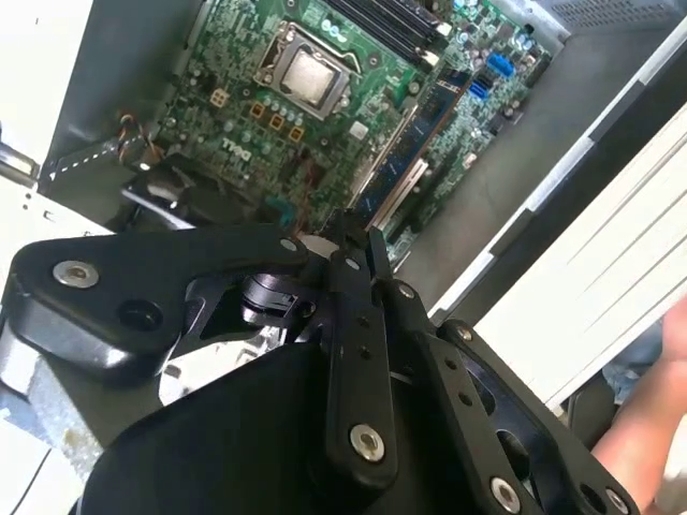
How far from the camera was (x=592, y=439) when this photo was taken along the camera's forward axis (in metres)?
0.61

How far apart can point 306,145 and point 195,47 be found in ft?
0.38

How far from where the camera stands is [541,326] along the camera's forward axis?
473mm

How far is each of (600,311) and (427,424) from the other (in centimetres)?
47.9

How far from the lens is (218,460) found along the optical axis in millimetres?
58

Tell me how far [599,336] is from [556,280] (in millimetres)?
107

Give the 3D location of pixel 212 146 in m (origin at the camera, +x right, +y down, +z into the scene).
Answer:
(-0.114, -0.096, 0.369)

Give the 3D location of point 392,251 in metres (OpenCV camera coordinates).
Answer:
(0.048, -0.005, 0.410)

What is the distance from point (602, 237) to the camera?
1.393ft

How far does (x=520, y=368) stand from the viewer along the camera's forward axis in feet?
1.64

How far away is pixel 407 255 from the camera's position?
0.41m

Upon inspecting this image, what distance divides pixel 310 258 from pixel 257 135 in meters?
0.27

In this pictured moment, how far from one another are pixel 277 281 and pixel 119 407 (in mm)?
50

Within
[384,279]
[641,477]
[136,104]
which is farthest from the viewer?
[641,477]

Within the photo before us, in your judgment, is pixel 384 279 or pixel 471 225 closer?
pixel 384 279

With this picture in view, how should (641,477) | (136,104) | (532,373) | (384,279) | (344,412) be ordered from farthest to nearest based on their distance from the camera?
(641,477) > (532,373) > (136,104) > (384,279) > (344,412)

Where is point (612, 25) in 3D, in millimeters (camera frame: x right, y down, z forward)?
(174, -150, 271)

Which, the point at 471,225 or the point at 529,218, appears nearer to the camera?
the point at 529,218

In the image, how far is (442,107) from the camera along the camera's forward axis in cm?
15.1

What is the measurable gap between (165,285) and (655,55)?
0.779ft

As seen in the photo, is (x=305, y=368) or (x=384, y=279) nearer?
(x=305, y=368)

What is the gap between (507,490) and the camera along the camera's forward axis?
0.07 meters

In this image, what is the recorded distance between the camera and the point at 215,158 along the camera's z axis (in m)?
0.37
